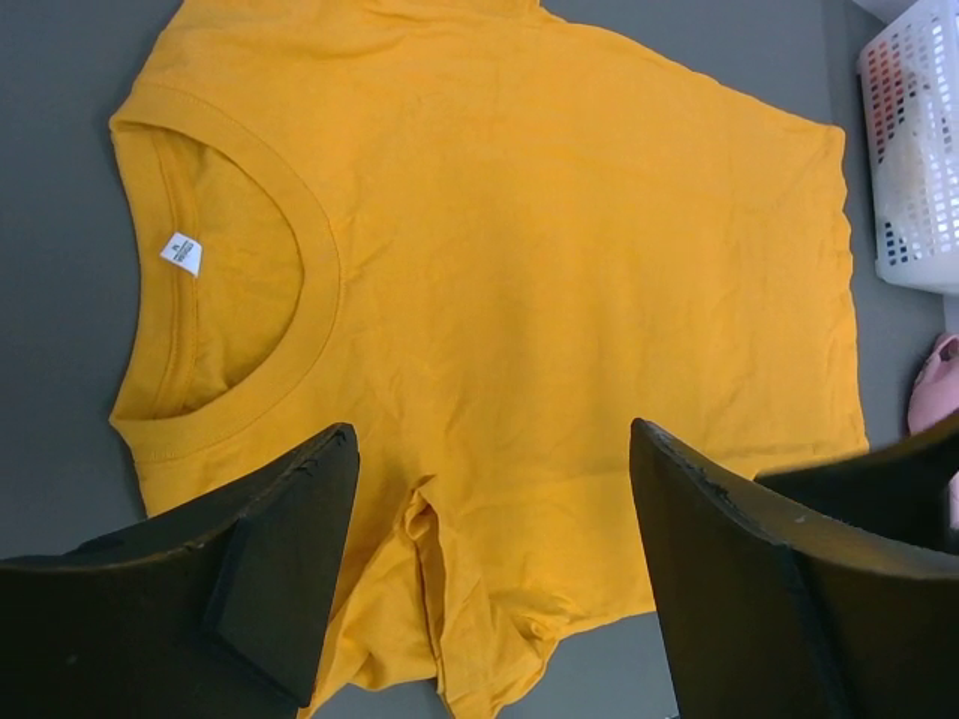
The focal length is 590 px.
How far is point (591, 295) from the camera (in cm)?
41.5
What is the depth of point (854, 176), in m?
0.641
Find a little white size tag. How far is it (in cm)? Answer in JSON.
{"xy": [182, 250], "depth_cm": 26.6}
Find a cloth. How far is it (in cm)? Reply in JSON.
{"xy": [498, 235], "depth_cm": 37.8}
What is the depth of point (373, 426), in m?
0.318
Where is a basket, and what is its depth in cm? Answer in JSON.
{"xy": [910, 63], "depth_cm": 61.3}
